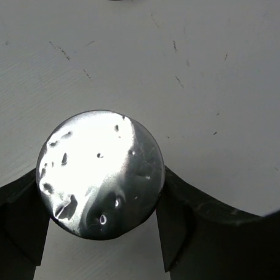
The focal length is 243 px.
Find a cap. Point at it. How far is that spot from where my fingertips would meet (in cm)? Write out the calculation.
Where the fingertips would meet: pixel (104, 168), depth ≈ 14.9 cm
Cap: pixel (99, 174), depth ≈ 10.1 cm
Forward = object depth - fingertip depth = 10.1 - 14.9 = -4.8 cm
Right of the fingertips ≈ 0.0 cm
Down from the fingertips ≈ -0.3 cm
Total distance = sqrt(forward^2 + right^2 + down^2) = sqrt((-4.8)^2 + 0.0^2 + (-0.3)^2) = 4.8 cm
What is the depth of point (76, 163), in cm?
10.3
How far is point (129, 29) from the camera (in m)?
0.283
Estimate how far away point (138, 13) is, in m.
0.286
